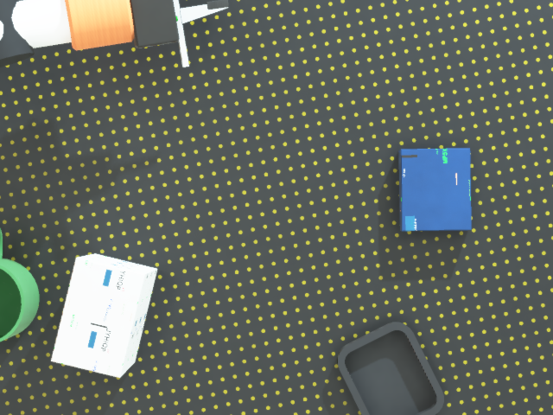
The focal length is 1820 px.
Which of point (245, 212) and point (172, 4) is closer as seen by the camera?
point (172, 4)

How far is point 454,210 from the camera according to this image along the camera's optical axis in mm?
1825

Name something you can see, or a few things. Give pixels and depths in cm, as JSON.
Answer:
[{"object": "box", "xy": [435, 189], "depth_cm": 182.5}]

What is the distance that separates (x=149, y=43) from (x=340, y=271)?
1.041 feet

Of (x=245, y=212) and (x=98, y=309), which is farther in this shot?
(x=245, y=212)

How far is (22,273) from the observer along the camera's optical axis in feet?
5.91

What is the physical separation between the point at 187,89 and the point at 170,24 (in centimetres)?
14.4

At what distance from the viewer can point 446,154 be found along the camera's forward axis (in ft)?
5.99

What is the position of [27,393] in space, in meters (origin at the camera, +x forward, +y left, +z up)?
(1.854, 0.255, -0.190)

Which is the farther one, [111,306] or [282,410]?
[282,410]

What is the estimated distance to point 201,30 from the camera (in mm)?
1856

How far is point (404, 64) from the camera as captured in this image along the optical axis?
185.6cm

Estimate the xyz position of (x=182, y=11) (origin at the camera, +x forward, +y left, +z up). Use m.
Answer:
(1.738, 0.090, 0.187)

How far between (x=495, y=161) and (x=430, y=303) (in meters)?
0.16

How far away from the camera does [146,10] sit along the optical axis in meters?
1.72

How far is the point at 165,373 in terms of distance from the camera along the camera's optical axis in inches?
73.00

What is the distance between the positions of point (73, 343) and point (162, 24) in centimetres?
31.3

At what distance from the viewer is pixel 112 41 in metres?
1.72
